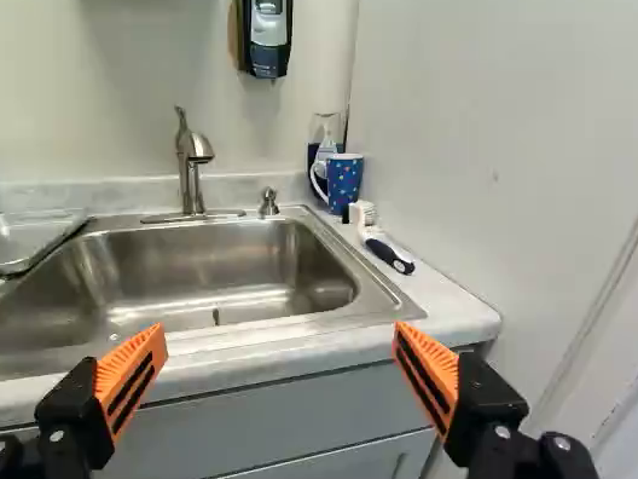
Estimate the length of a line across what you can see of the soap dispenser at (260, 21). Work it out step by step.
True size ≈ 12.1 cm
Opposite edges: (236, 21), (291, 21)
Size in pixels = 291 − 236 = 55 px
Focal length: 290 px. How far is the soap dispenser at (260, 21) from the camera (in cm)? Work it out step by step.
Distance = focal length × true size ÷ size in pixels = 290 × 12.1 ÷ 55 = 63.8 cm
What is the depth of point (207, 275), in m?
0.744
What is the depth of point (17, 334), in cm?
43.1
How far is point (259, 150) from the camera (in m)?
0.809
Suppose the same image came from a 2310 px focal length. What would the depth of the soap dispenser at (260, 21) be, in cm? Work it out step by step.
Distance = focal length × true size ÷ size in pixels = 2310 × 12.1 ÷ 55 = 508.2 cm
